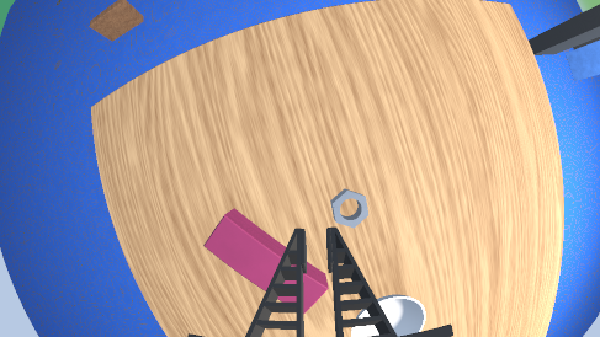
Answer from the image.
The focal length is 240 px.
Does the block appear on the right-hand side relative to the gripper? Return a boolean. False
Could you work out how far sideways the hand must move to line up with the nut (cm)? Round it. Right by 4 centimeters.
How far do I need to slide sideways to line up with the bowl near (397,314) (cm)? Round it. Right by 10 centimeters.
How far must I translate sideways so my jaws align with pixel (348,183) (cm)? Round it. Right by 3 centimeters.
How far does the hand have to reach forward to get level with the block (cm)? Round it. 2 centimeters.
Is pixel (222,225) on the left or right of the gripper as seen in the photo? Left.
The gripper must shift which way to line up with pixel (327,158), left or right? Right.
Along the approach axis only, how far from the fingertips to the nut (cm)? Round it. 6 centimeters.
